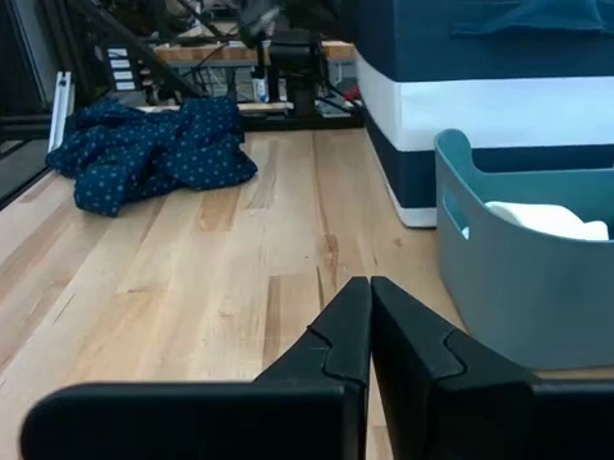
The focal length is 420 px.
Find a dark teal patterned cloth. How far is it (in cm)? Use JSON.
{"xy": [133, 153], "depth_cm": 47.3}
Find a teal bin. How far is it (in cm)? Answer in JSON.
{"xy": [574, 304], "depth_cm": 23.7}
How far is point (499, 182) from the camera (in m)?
0.38
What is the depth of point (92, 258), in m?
0.40
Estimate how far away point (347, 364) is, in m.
0.06
